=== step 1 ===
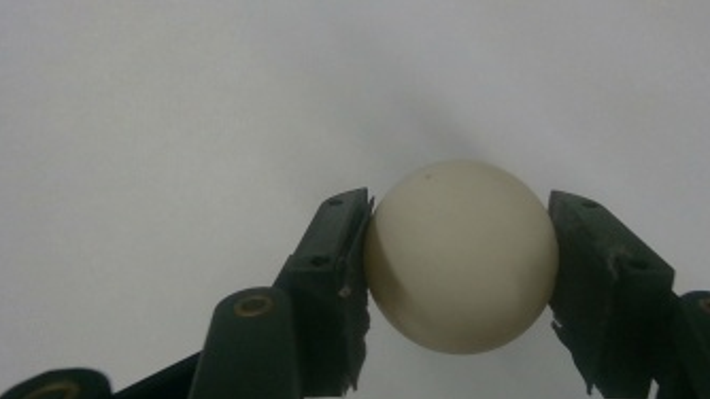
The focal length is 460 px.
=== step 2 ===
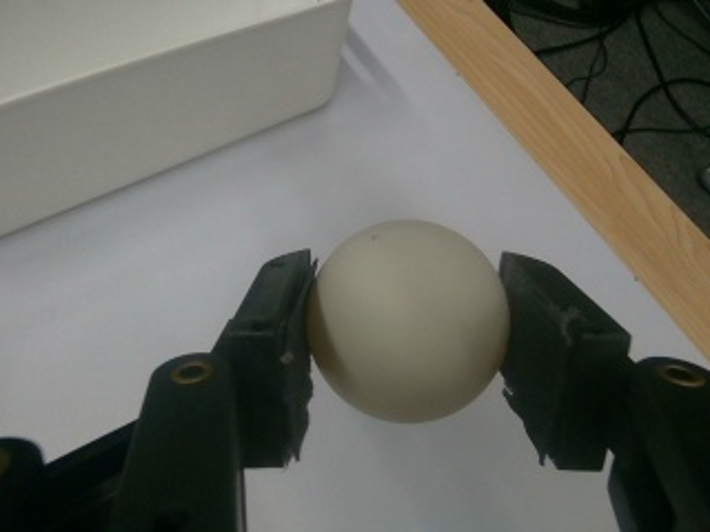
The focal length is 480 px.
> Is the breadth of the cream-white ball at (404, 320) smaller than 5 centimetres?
yes
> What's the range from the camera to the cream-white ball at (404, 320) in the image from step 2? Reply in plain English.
It's 8.2 centimetres away.
